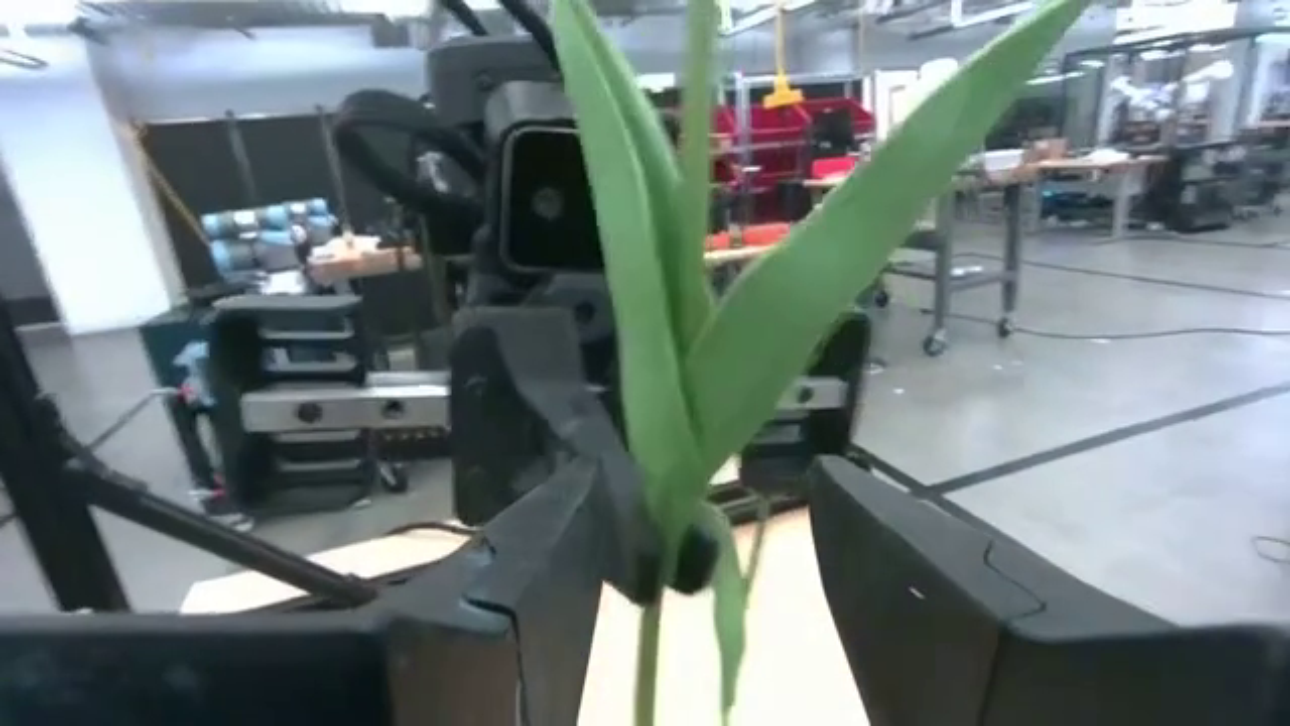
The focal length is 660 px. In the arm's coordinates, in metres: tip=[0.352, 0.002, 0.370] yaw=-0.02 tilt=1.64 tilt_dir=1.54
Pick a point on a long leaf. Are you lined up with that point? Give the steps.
Long leaf: pixel (791, 295)
Where the gripper would land if it went straight down: (713, 494)
Error right in the picture ≈ 0.016 m
Error up in the picture ≈ 0.003 m
Picture right, in the arm's axes = (cos(yaw), sin(yaw)) = (cos(-0.02), sin(-0.02)) = (1.000, -0.020)
Picture up, in the arm's axes = (-sin(yaw), cos(yaw)) = (0.020, 1.000)
Move = error right × picture right + error up × picture up = 0.016 × (1.000, -0.020) + 0.003 × (0.020, 1.000) = (0.016, 0.003) m
Target = tip + move = (0.352, 0.002) + (0.016, 0.003) = (0.368, 0.005) m
Distance to move = √(0.016² + 0.003²) = 0.016 m
Lined up (within 0.02 m)? 0.016 < 0.02, so yes
